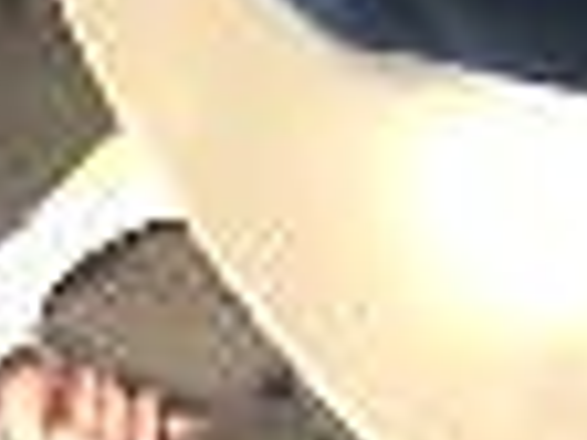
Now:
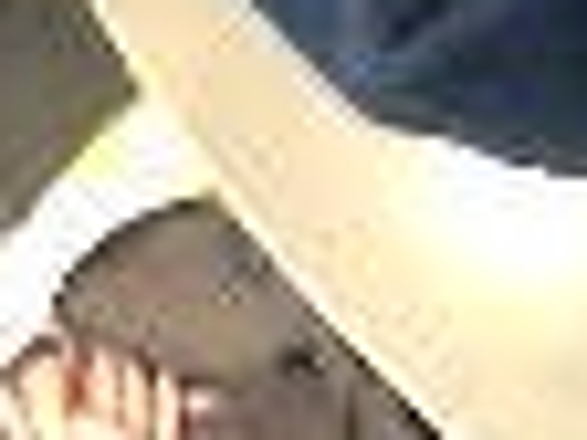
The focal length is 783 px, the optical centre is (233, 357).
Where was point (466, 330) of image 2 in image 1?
[430, 367]
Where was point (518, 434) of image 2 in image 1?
out of view
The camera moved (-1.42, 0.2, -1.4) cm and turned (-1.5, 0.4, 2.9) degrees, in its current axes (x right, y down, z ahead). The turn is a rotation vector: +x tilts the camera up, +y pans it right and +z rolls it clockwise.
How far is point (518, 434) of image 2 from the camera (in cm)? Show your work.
In image 1: out of view, so can't triangulate
Depth ~ 18.6 cm
